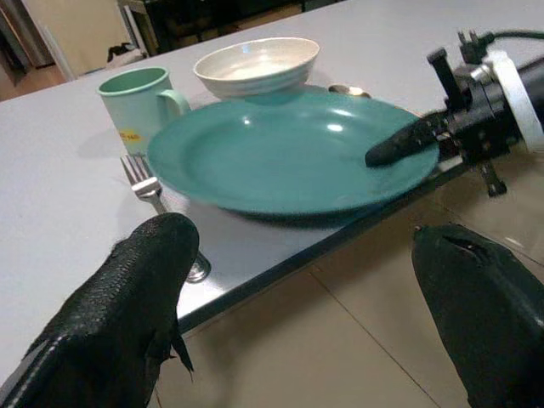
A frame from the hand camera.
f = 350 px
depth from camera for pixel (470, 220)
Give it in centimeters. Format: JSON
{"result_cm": 104.5}
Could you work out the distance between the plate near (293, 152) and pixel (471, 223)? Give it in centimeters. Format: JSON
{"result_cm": 90.6}
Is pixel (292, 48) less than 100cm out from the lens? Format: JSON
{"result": true}
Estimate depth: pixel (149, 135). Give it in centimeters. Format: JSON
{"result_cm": 36.4}
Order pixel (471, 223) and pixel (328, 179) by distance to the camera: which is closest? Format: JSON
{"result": "pixel (328, 179)"}
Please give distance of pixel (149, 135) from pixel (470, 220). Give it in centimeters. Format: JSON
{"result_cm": 100.5}
